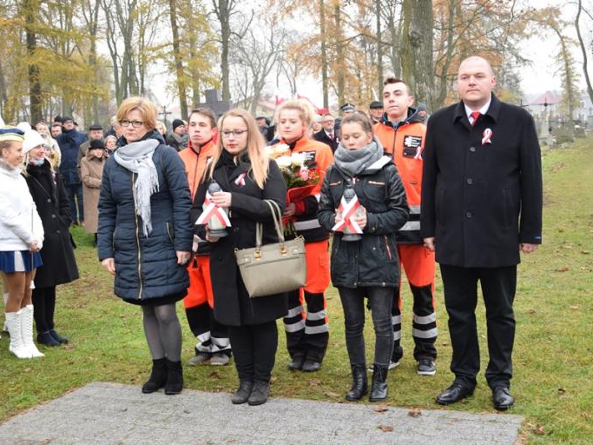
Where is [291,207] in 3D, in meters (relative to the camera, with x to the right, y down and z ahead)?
(-0.04, -0.12, 5.57)

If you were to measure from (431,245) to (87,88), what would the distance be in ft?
57.3

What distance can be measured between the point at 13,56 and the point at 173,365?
60.6 feet

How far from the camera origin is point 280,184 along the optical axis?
16.9ft

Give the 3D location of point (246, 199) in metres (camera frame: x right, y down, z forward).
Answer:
(-0.34, -0.16, 4.91)

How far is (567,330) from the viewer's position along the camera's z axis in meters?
6.66

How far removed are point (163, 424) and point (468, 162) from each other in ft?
8.70

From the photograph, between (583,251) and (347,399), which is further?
(583,251)

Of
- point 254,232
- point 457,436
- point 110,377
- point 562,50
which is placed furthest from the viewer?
point 562,50

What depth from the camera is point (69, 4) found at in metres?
20.2

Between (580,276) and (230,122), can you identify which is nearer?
(230,122)

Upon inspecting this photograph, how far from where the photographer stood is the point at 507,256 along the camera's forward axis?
4.75 metres

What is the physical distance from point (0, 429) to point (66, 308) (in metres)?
4.21

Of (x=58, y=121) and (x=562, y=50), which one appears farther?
(x=562, y=50)

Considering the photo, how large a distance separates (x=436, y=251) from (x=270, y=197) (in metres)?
1.20

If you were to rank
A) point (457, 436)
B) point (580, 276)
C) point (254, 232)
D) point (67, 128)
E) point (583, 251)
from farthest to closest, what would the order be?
point (67, 128) → point (583, 251) → point (580, 276) → point (254, 232) → point (457, 436)

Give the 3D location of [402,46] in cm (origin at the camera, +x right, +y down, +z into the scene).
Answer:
(190, -315, 1305)

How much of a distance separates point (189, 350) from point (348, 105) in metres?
5.94

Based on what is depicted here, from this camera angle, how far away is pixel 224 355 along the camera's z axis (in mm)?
6346

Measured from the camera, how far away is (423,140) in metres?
5.71

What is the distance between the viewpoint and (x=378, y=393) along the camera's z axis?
5.11 metres

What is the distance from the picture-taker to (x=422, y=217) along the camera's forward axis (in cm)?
512

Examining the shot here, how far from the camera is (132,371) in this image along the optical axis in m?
6.15
